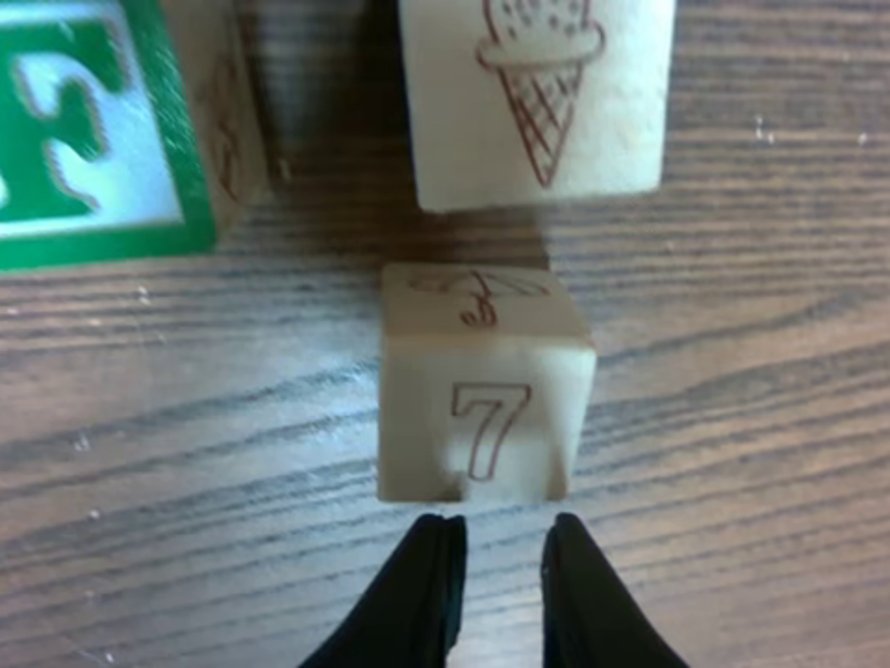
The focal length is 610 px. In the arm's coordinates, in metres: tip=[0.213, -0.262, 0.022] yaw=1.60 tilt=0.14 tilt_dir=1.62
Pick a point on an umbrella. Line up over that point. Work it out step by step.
Umbrella: pixel (475, 284)
Where the gripper would land: (457, 430)
Gap right in the image ≈ 0.003 m
Gap up in the image ≈ 0.036 m
Image right, in the arm's axes = (cos(yaw), sin(yaw)) = (cos(1.60), sin(1.60)) = (-0.029, 1.000)
Image up, in the arm's axes = (-sin(yaw), cos(yaw)) = (-1.000, -0.029)
Move = gap right × image right + gap up × image up = 0.003 × (-0.029, 1.000) + 0.036 × (-1.000, -0.029) = (-0.036, 0.002) m
New position = tip + move = (0.213, -0.262) + (-0.036, 0.002) = (0.177, -0.260) m
Distance to move = √((-0.036)² + 0.002²) = 0.036 m
Lined up before moving (within 0.02 m)? 0.036 ≥ 0.02, so no
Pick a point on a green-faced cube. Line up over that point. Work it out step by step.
Green-faced cube: pixel (76, 127)
Where the gripper would land: (457, 430)
Gap right in the image ≈ -0.042 m
Gap up in the image ≈ 0.064 m
Image right, in the arm's axes = (cos(yaw), sin(yaw)) = (cos(1.60), sin(1.60)) = (-0.029, 1.000)
Image up, in the arm's axes = (-sin(yaw), cos(yaw)) = (-1.000, -0.029)
Move = gap right × image right + gap up × image up = -0.042 × (-0.029, 1.000) + 0.064 × (-1.000, -0.029) = (-0.063, -0.044) m
New position = tip + move = (0.213, -0.262) + (-0.063, -0.044) = (0.150, -0.306) m
Distance to move = √((-0.063)² + (-0.044)²) = 0.077 m
Lined up before moving (within 0.02 m)? 0.077 ≥ 0.02, so no
